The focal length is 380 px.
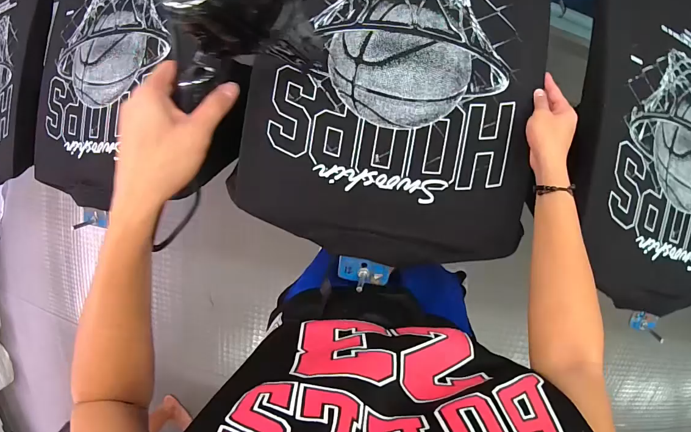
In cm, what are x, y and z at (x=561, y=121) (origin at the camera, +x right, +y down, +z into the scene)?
(26.7, -12.6, 40.4)

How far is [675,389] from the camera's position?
127.4cm

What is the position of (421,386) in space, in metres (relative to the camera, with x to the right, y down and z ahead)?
(0.068, 0.149, 0.302)

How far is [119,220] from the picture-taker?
24.7cm

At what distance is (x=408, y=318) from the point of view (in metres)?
0.507

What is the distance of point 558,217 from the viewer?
372mm

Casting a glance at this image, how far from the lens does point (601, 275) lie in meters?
0.484

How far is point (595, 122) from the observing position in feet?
1.516

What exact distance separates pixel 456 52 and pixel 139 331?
49.3cm

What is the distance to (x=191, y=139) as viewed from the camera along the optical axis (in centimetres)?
25.6

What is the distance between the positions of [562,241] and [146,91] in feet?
1.384

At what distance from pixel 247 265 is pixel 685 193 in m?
1.549

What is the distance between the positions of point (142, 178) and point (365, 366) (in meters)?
0.231

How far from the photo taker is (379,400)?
10.31 inches

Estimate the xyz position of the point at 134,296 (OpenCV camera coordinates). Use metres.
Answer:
(-0.174, 0.061, 0.268)

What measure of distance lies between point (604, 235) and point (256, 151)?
53.3cm

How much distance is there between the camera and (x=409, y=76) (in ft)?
1.566
